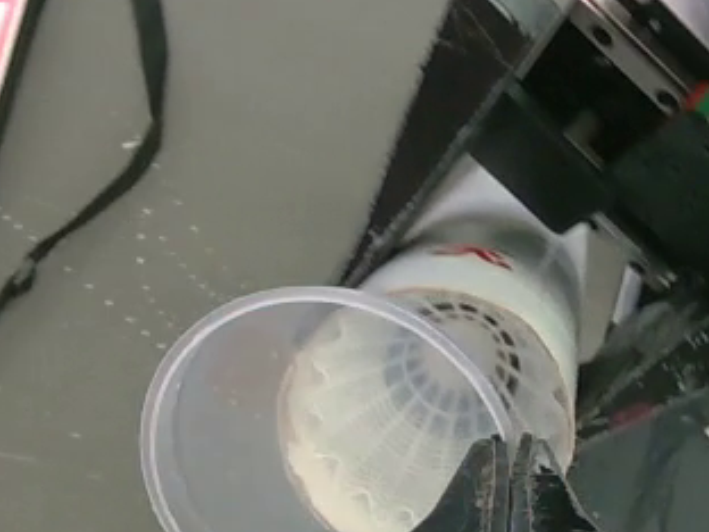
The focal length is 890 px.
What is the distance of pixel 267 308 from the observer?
0.15 m

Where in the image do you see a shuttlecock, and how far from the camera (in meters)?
[394,417], 0.167 meters

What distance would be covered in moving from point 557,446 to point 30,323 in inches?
15.25

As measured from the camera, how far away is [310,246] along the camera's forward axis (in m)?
0.55

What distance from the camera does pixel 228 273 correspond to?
21.11 inches

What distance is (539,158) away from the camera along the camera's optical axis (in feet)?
0.78

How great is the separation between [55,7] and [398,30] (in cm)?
22.2

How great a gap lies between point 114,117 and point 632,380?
444 mm

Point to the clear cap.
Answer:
[257, 451]

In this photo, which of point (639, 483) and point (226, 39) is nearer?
point (639, 483)

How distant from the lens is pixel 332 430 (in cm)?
17.4

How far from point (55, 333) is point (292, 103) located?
8.24 inches

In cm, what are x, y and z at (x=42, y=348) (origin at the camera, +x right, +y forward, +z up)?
(-16.4, 50.2, -4.5)

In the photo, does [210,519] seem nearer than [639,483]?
Yes

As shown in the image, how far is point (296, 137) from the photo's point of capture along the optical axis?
59.0 cm

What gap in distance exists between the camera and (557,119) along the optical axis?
23.0 cm

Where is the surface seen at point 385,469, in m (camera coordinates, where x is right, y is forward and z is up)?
(0.006, 0.168, -0.039)

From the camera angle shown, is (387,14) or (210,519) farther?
(387,14)

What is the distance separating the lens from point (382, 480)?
16.9 centimetres
